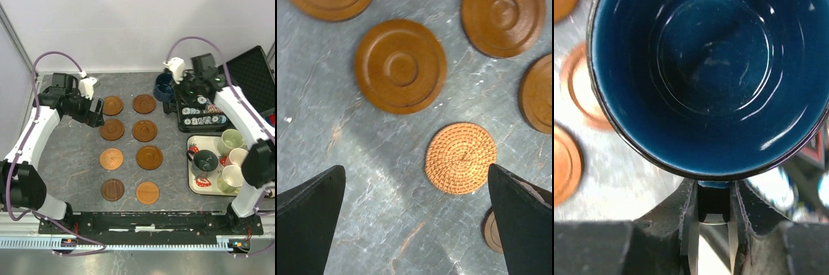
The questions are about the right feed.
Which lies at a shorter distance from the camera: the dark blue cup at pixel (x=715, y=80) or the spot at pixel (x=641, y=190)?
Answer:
dark blue cup at pixel (x=715, y=80)
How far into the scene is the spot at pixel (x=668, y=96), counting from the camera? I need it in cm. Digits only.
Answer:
13.2
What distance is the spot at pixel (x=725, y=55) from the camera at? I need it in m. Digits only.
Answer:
0.134
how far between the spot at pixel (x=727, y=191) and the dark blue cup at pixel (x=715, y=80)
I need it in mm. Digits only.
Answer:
56
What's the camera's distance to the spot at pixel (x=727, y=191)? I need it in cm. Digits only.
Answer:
11.5
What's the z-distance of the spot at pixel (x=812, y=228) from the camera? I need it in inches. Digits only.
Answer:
1.3
